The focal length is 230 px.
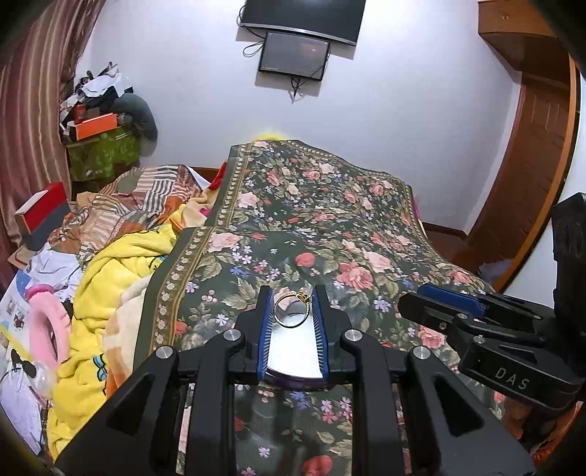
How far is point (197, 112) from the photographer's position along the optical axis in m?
1.205

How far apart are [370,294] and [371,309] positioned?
0.073 ft

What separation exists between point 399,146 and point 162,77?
5.646 ft

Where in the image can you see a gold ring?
(291, 308)

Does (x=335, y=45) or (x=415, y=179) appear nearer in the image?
(x=335, y=45)

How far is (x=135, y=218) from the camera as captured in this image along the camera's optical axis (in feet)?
1.943

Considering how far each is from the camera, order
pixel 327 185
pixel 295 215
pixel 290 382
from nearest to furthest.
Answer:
pixel 290 382 → pixel 295 215 → pixel 327 185

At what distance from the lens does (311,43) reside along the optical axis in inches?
37.19

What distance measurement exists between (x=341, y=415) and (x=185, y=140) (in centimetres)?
161.2

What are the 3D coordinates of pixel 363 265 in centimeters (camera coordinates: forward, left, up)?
(33.3, -10.6, -4.5)

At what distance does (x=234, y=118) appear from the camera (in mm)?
1266

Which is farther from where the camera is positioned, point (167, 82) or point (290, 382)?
point (167, 82)

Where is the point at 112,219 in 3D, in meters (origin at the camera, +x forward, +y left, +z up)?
(0.527, 0.560, 0.052)

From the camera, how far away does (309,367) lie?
18.5 centimetres

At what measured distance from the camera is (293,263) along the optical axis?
0.313m

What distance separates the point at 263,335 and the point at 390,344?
24.0 centimetres

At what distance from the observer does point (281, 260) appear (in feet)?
1.043

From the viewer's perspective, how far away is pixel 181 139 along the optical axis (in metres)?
1.300
